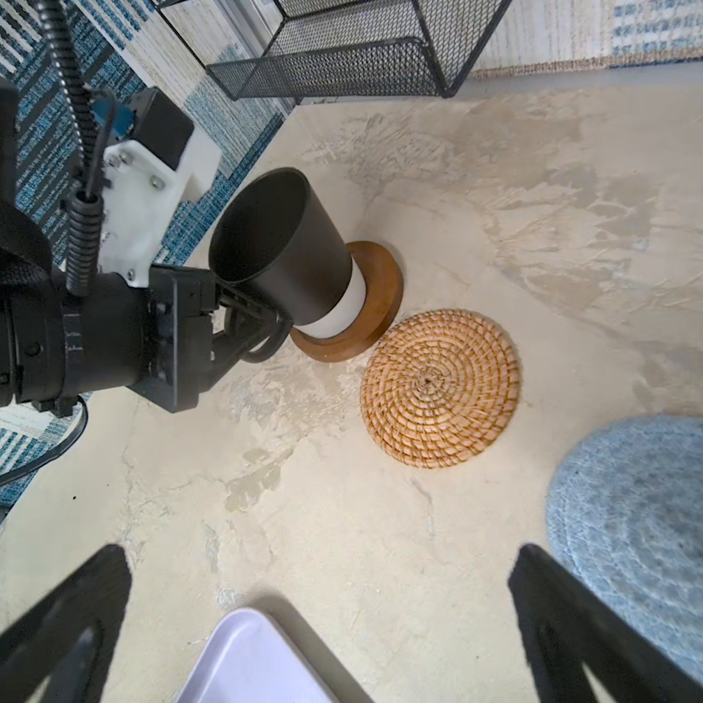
Operator: How far off is the blue-grey coaster at x=699, y=528 from the hand's fingertips?
Options: 18.4 cm | 35.4 cm
Robot: 18.4 cm
Operator: How much approach distance remains between the fingertips and the end brown coaster at x=340, y=347?
Options: 32.2 cm | 46.1 cm | 66.0 cm | 22.5 cm
Robot: 22.5 cm
Operator: The end brown coaster at x=340, y=347, left or right of the fingertips, and how much in centimeters?
Robot: 2.0 cm to the right
